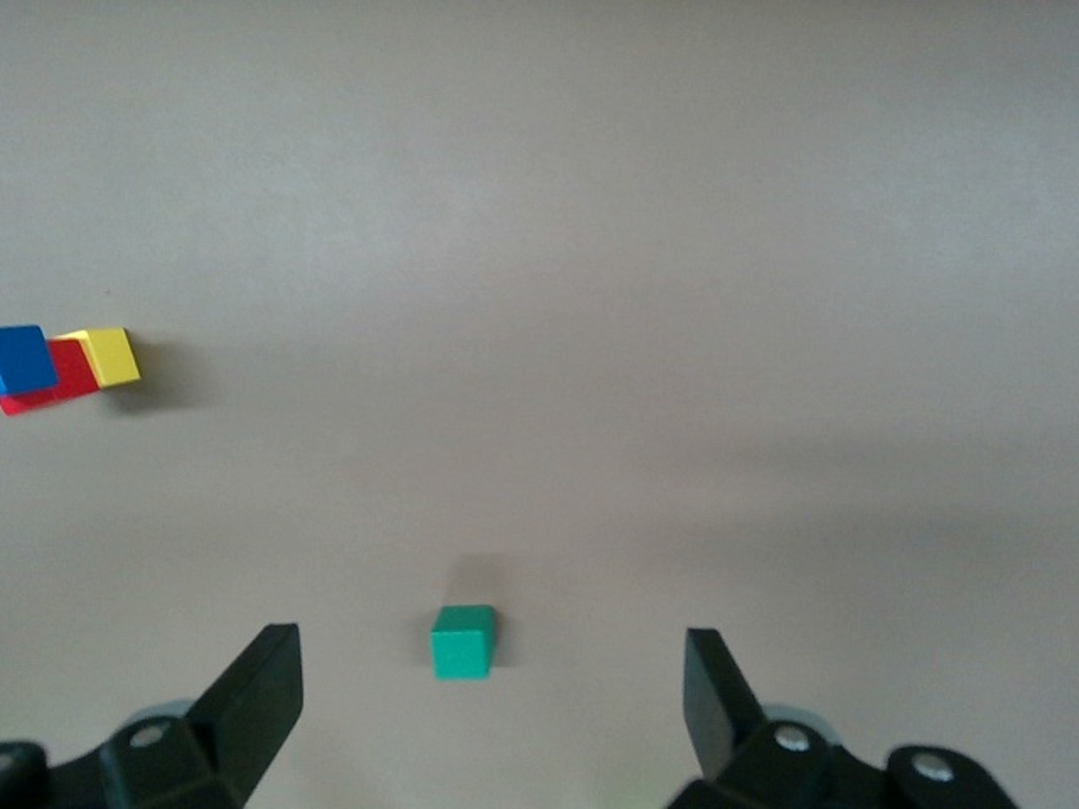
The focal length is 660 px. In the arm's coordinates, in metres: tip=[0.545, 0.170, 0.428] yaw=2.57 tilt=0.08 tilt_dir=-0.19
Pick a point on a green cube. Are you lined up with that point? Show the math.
Green cube: pixel (462, 632)
Going straight down, the gripper lands at: (564, 402)
Gap right in the picture ≈ -0.090 m
Gap up in the picture ≈ -0.203 m
Picture right, in the arm's axes = (cos(yaw), sin(yaw)) = (cos(2.57), sin(2.57)) = (-0.841, 0.541)
Picture up, in the arm's axes = (-sin(yaw), cos(yaw)) = (-0.541, -0.841)
Move = gap right × picture right + gap up × picture up = -0.090 × (-0.841, 0.541) + (-0.203) × (-0.541, -0.841) = (0.186, 0.122) m
New position = tip + move = (0.545, 0.170) + (0.186, 0.122) = (0.731, 0.292) m
Distance to move = √(0.186² + 0.122²) = 0.222 m
Lined up (within 0.02 m)? 0.222 ≥ 0.02, so no
